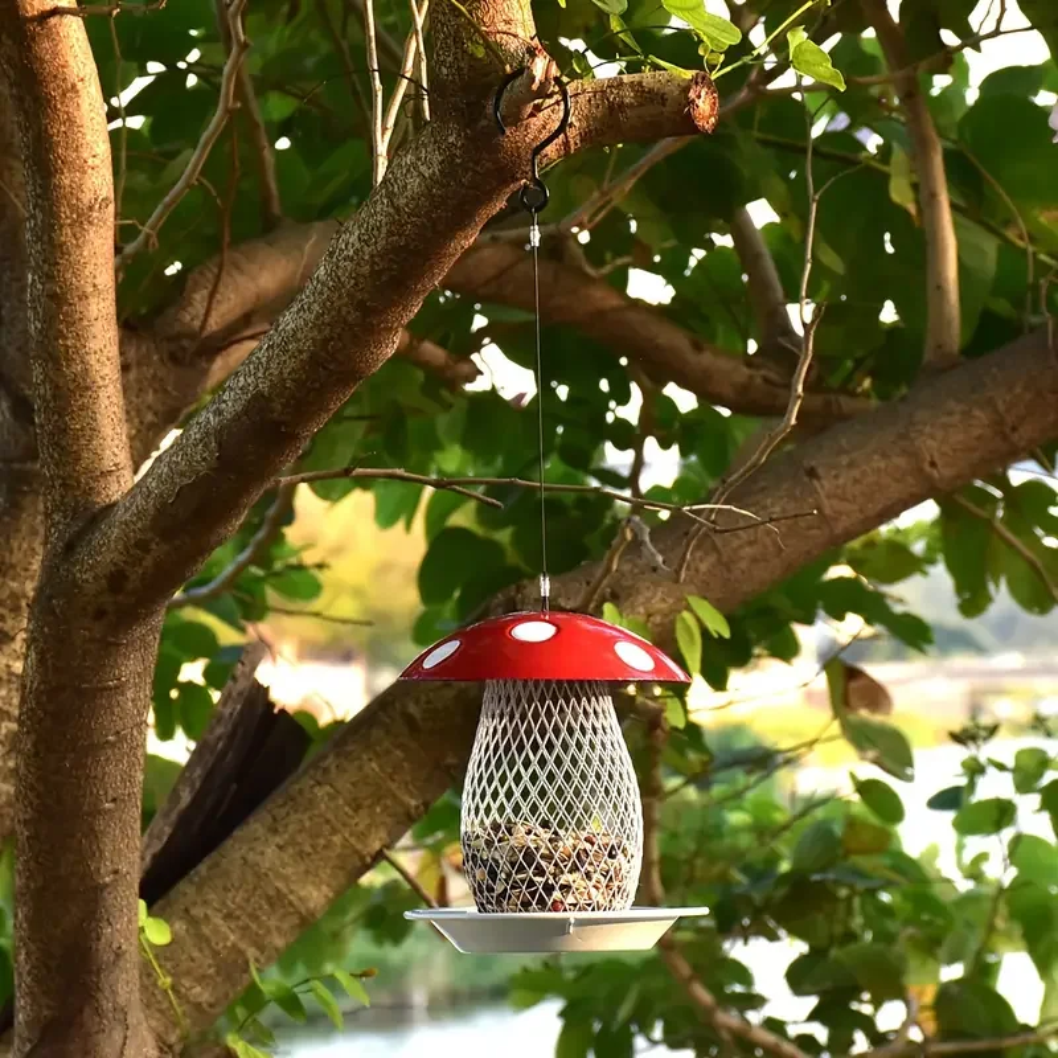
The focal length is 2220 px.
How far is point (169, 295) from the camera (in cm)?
199.7
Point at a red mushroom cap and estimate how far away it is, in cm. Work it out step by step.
Pixel: (544, 652)
Edges: (422, 652), (689, 679)
Size in pixels = sqrt((689 - 422)^2 + (679 - 652)^2) = 268 px
True size ≈ 18.3 cm
Distance from the camera = focal length * true size / size in pixels = 2220 * 18.3 / 268 = 151.6 cm
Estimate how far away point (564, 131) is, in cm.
125.1
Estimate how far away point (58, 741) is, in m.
1.515
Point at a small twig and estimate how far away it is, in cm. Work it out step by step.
Pixel: (525, 483)
Edges: (275, 479), (811, 515)
Size in pixels = sqrt((811 - 275)^2 + (515 - 479)^2) = 537 px
True size ≈ 37.1 cm
Distance from the camera = focal length * true size / size in pixels = 2220 * 37.1 / 537 = 153.4 cm
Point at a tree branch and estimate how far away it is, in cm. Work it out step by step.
Pixel: (320, 344)
Edges: (103, 603), (616, 80)
Size in pixels = sqrt((616 - 103)^2 + (603 - 80)^2) = 733 px
True size ≈ 45.7 cm
Distance from the camera = focal length * true size / size in pixels = 2220 * 45.7 / 733 = 138.4 cm
